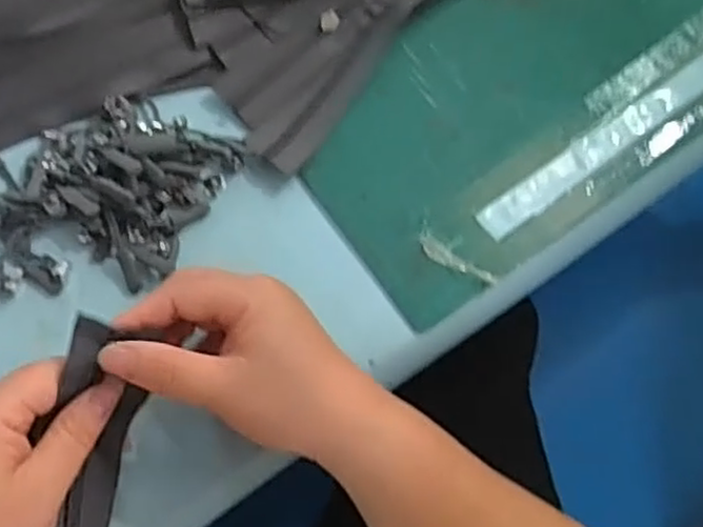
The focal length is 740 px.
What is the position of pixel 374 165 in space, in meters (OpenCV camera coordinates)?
(0.013, -0.060, 0.446)

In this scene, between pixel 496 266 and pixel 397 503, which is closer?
pixel 397 503

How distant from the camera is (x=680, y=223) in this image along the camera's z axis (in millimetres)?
1290

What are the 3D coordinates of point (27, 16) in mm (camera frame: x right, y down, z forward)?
(-192, -146, 413)

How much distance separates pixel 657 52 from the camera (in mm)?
488

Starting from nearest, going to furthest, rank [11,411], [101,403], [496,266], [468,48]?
[11,411]
[101,403]
[496,266]
[468,48]

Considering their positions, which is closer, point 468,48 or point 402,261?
point 402,261

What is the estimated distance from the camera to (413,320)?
0.42 metres

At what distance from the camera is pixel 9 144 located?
1.403 ft

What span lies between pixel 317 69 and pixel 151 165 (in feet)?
0.41

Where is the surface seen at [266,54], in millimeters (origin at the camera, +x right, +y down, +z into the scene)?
(-54, -134, 456)

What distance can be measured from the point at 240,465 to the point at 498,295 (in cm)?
16.8

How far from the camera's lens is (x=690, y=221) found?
1284 millimetres

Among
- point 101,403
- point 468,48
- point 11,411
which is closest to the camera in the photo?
point 11,411

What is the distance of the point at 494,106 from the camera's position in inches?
18.24

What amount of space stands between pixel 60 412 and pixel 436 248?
215mm

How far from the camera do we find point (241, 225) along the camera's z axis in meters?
0.43

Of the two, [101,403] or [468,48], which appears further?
[468,48]

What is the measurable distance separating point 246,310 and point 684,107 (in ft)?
1.01

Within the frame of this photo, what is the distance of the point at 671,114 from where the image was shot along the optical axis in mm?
466

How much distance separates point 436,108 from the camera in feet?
1.50

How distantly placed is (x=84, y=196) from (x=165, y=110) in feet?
0.25

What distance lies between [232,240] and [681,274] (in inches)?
40.86
